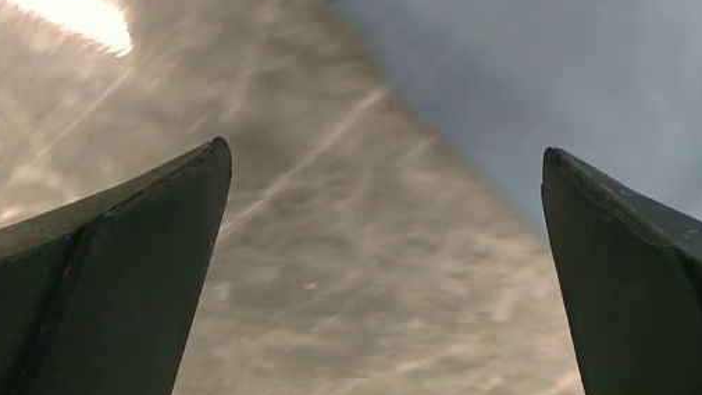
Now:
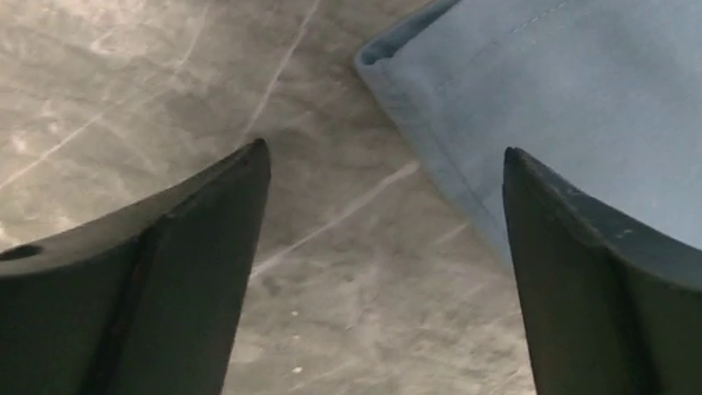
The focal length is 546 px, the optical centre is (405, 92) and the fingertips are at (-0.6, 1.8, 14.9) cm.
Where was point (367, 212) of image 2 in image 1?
[350, 135]
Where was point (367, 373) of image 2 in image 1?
[370, 283]
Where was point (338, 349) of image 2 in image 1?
[342, 263]
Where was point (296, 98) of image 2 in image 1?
[281, 42]
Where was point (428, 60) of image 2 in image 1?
out of view
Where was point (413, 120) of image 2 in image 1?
[377, 51]
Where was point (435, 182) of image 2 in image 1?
[404, 103]
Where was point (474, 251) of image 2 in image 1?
[444, 161]
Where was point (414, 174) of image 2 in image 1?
[385, 98]
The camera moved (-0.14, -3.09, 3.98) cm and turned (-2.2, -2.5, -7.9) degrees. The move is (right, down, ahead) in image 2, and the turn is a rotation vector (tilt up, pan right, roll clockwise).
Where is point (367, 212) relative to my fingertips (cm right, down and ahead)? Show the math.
In image 1: (350, 135)
Lens distortion: small
Corrected for the turn = (350, 135) rotated by (2.2, 2.5, 7.9) degrees = (370, 108)
Shift in y = 108 - 212 = -104 px
Pixels from centre = 108 - 92 = 16 px
Depth = (focal length * move down - pixels from centre * move ahead) / shift = (546 * (-3.09) - 16 * 3.98) / (-104) = (-1687.14 - 63.68) / (-104) = -1750.82 / (-104) = 16.8 cm
Right of the camera = (x - centre x) * depth / focal length = (367 - 405) * 16.8 / 546 = -1.2 cm
Down from the camera = (y - centre y) * depth / focal length = (212 - 92) * 16.8 / 546 = 3.7 cm
Offset = (right, down, depth) - fingertips = (-1.2, 3.7, 16.8) - (-0.6, 1.8, 14.9) = (-0.6, 1.9, 1.9) cm
Between the fingers? no
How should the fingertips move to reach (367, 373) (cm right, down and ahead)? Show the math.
In image 1: (370, 283)
Lens distortion: small
Corrected for the turn = (370, 283) rotated by (2.2, 2.5, 7.9) degrees = (370, 254)
Shift in y = 254 - 373 = -119 px
Pixels from centre = 254 - 92 = 162 px
Depth = (focal length * move down - pixels from centre * move ahead) / shift = (546 * (-3.09) - 162 * 3.98) / (-119) = (-1687.14 - 644.76) / (-119) = -2331.9 / (-119) = 19.6 cm
Right of the camera = (x - centre x) * depth / focal length = (367 - 405) * 19.6 / 546 = -1.4 cm
Down from the camera = (y - centre y) * depth / focal length = (373 - 92) * 19.6 / 546 = 10.1 cm
Offset = (right, down, depth) - fingertips = (-1.4, 10.1, 19.6) - (-0.6, 1.8, 14.9) = (-0.8, 8.3, 4.7) cm
Between the fingers? no
